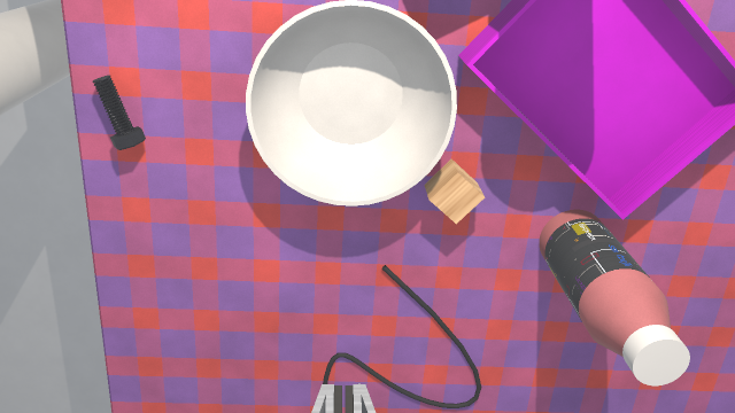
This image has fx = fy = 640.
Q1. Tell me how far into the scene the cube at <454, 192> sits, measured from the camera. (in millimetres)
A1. 416 mm

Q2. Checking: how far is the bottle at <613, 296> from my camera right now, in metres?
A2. 0.361 m

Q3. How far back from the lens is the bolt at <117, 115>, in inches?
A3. 15.7 in

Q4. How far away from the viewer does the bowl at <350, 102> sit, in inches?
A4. 16.2 in

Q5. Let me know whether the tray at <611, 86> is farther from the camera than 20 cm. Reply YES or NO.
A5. YES

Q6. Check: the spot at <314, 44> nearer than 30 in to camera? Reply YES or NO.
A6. YES

